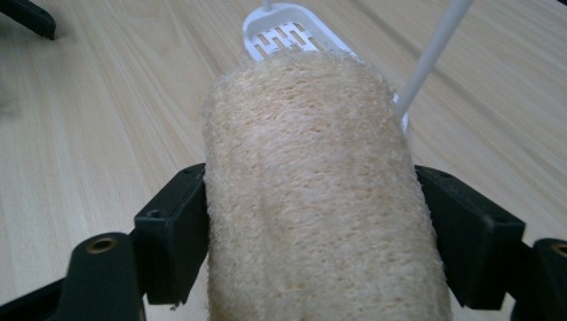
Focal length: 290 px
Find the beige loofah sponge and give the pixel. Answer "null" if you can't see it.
[314, 201]
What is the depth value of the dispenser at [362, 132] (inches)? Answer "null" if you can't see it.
null
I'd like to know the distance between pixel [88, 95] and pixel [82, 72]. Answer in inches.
1.1in
